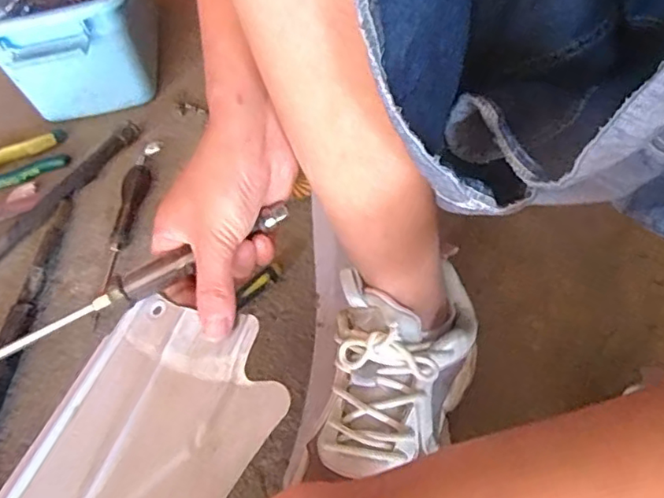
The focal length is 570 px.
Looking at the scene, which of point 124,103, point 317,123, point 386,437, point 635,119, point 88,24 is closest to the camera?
point 635,119

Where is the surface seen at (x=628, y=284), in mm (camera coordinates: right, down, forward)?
(277, 32, 532)

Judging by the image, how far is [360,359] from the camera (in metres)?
0.388

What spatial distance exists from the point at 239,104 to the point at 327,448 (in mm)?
221

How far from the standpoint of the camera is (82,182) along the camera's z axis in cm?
66.0

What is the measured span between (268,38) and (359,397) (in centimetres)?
23.7

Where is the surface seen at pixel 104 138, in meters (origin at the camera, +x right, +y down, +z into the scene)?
(-0.276, -0.137, 0.697)

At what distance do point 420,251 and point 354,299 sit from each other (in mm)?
59

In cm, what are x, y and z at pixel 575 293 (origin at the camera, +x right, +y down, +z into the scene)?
(22.7, 4.0, 53.2)

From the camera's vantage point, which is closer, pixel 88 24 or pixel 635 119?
pixel 635 119

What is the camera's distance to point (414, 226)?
0.358m

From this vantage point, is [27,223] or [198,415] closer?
[198,415]

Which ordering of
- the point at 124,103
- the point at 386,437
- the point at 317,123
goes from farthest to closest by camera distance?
the point at 124,103, the point at 386,437, the point at 317,123

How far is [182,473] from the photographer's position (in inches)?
11.81

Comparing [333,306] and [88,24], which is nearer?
[333,306]

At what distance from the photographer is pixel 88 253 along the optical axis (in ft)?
2.024

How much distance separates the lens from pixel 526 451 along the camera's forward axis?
0.218 m

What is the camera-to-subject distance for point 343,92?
0.890 feet

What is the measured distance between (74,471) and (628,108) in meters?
0.314

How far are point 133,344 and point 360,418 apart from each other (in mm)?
149

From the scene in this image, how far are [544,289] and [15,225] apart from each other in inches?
21.82

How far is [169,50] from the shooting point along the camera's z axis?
780mm

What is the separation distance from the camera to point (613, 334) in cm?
50.5
